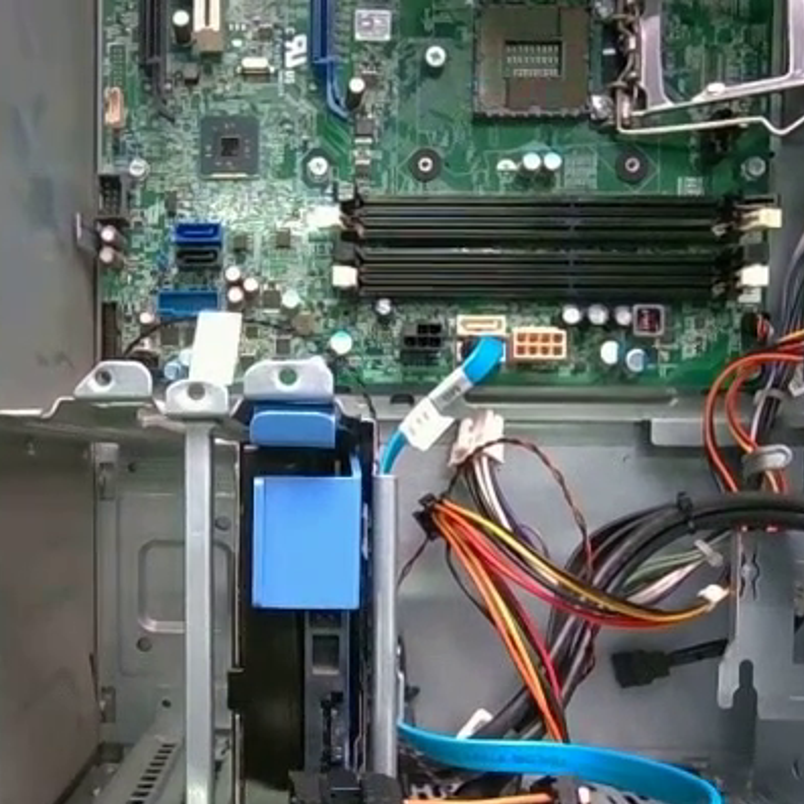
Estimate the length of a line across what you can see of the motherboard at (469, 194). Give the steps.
Physical size ≈ 23.8 cm
Edges: (100, 194), (764, 194)
Size in the image = 764 − 100 = 664 px
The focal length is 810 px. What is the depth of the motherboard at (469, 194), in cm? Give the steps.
Distance = focal length × physical size ÷ size in the image = 810 × 23.8 ÷ 664 = 29.0 cm
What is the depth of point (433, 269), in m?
0.287
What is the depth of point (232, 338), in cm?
23.8
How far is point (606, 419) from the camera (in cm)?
30.2
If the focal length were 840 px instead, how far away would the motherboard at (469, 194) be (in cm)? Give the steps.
Distance = focal length × physical size ÷ size in the image = 840 × 23.8 ÷ 664 = 30.1 cm
